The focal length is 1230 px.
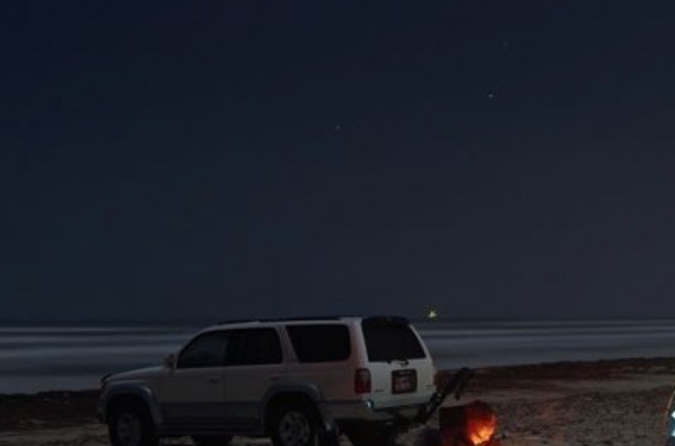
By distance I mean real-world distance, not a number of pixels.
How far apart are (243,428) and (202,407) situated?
0.79 m

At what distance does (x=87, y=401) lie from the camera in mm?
29821

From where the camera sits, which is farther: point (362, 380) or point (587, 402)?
point (587, 402)

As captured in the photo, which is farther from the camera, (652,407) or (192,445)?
(652,407)

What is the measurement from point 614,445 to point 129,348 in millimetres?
60593

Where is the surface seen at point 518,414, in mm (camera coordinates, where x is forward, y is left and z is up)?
(23557, -3496, -3715)

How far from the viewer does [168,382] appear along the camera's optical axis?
1862cm

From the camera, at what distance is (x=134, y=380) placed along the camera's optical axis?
18.9 m

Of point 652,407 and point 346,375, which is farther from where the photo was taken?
point 652,407

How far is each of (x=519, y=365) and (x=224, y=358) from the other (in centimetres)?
2671

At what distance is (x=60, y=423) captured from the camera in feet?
81.2

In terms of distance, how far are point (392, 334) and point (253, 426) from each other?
242 centimetres

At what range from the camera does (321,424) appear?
680 inches

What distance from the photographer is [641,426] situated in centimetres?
2029

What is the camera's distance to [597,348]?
214 feet

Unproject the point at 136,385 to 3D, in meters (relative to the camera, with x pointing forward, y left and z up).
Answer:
(18.80, 3.04, -2.48)

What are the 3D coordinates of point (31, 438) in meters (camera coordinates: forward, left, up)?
(21.64, 5.31, -3.76)

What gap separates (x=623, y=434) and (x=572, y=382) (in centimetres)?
1468

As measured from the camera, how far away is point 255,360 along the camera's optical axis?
1805cm

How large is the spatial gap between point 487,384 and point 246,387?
1657 cm

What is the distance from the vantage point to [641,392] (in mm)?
28513
